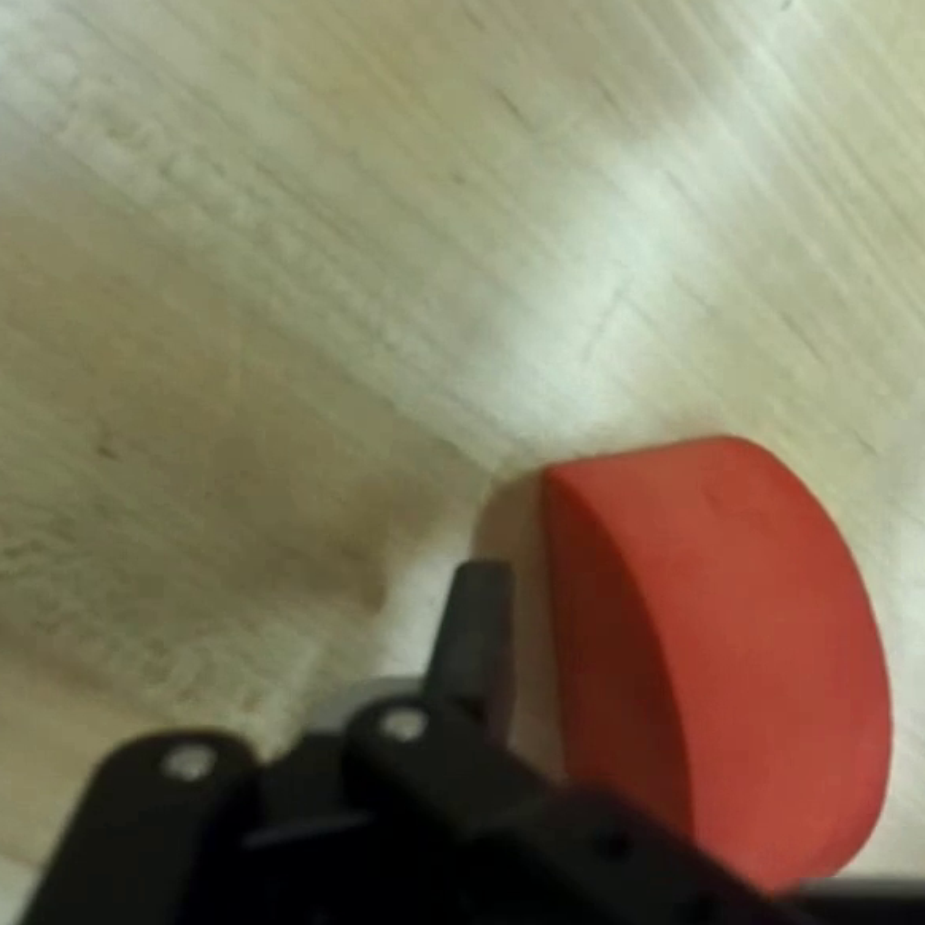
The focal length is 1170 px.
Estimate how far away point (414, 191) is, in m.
0.172
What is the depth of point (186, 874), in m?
0.091
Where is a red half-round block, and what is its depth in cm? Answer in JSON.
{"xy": [723, 684], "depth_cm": 16.4}
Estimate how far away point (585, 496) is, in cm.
17.8
